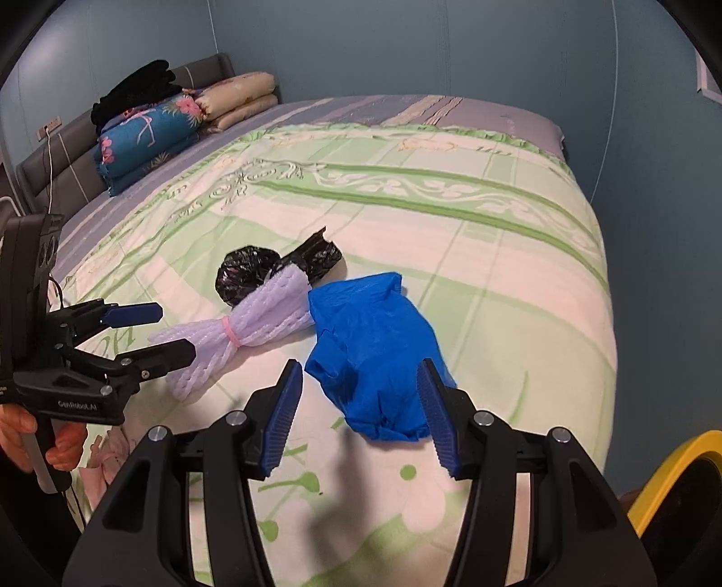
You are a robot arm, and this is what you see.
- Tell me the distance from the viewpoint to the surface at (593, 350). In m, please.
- The surface at (593, 350) sits about 0.155 meters away.
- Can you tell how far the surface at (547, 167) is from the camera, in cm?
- 34.6 centimeters, roughly.
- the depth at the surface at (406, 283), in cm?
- I'd say 23.1 centimeters.
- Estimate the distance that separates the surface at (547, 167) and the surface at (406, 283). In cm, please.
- That's roughly 35.5 centimeters.
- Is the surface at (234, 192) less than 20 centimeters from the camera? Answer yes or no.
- no
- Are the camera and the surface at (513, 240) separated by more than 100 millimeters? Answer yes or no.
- yes
